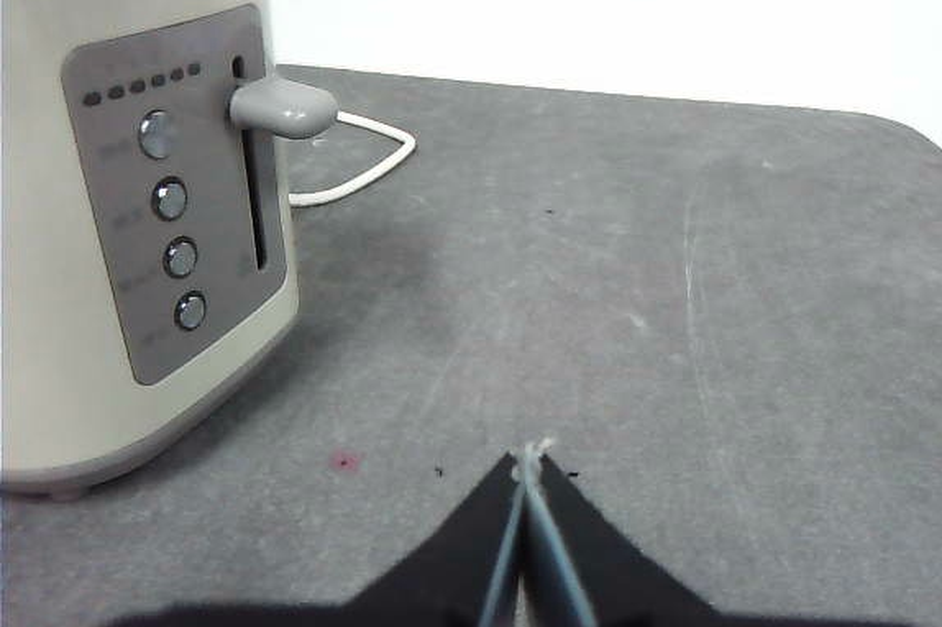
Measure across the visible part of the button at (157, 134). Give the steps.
Actual size ≈ 1.4 cm
Edge pixels: (157, 110), (157, 158)
Size in pixels = 158 - 110 = 48 px
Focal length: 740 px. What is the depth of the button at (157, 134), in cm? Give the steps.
Depth = focal length × actual size / size in pixels = 740 × 1.4 / 48 = 21.6 cm
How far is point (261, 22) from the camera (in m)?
0.256
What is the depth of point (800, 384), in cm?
35.8
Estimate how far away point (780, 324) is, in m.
0.403
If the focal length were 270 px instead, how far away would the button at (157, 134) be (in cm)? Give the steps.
Depth = focal length × actual size / size in pixels = 270 × 1.4 / 48 = 7.9 cm
